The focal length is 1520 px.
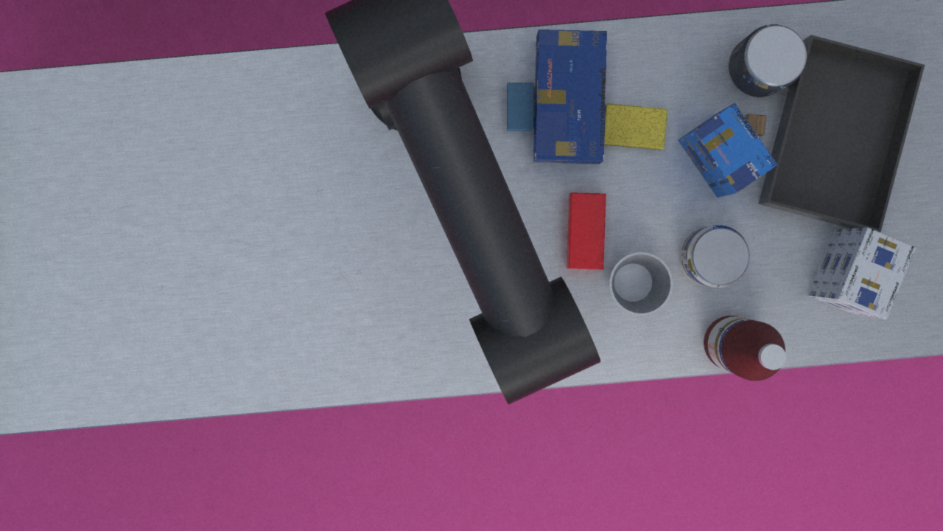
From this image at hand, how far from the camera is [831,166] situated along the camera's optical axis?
2116 millimetres

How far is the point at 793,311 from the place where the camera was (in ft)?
6.957

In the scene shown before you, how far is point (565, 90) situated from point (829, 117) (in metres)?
0.378

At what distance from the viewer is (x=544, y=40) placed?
204.8 centimetres

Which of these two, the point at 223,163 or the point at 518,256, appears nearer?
the point at 518,256

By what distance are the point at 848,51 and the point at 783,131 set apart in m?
0.143

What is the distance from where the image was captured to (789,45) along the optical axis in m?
1.996

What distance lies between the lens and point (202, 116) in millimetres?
2119

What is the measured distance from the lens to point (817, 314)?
2.120 metres

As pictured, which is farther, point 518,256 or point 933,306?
point 933,306

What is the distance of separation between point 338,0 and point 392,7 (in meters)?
1.321

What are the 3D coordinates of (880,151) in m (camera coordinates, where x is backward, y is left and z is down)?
(-2.116, -0.568, -0.158)

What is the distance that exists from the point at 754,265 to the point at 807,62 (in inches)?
11.44

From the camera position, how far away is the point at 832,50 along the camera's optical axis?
6.901ft

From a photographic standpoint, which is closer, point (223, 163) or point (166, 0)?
point (223, 163)

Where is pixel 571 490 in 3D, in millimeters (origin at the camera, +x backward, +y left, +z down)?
(-2735, -179, 404)

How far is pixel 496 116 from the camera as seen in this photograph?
6.952ft
